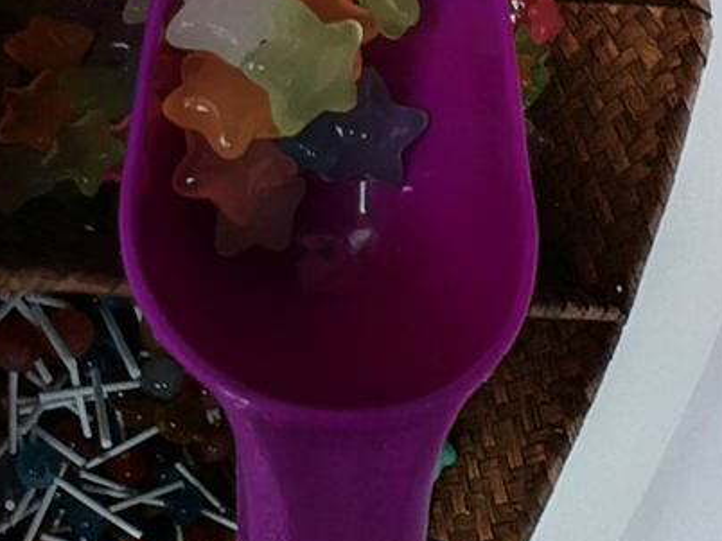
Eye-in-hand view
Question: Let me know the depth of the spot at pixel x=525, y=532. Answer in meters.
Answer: 0.210 metres

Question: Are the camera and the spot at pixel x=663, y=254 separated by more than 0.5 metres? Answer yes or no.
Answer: no

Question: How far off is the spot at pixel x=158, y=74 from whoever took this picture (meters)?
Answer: 0.086 metres

